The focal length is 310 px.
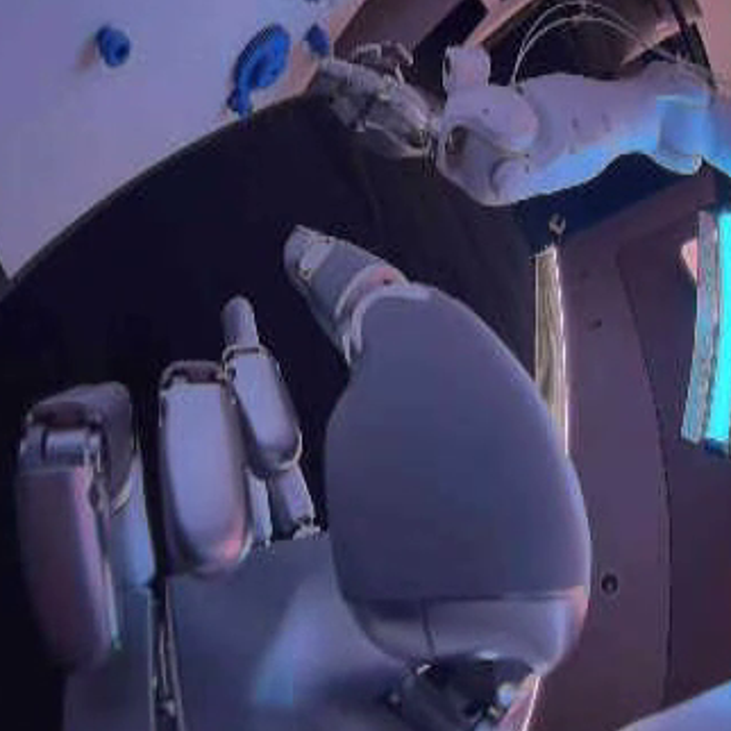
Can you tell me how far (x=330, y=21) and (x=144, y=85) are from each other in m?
0.222

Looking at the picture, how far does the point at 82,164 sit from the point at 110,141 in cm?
2.3

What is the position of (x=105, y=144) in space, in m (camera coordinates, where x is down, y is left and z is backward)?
(-0.120, 0.168, -0.134)

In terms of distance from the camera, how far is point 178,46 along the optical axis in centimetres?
12.5

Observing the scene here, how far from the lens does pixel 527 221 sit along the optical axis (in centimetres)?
228.7

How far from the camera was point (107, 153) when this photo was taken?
5.59 inches

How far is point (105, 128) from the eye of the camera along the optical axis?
0.123 m

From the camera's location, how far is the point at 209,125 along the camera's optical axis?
240mm

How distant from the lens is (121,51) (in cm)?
7.8

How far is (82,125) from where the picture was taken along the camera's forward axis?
10.4cm

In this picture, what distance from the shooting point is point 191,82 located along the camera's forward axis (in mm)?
167

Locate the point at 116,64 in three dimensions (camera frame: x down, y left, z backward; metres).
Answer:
(-0.107, 0.104, -0.078)

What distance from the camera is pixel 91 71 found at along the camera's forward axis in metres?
0.083

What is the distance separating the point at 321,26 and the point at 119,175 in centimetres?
23.7

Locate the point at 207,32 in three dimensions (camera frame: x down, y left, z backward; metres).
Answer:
(-0.177, 0.097, -0.136)
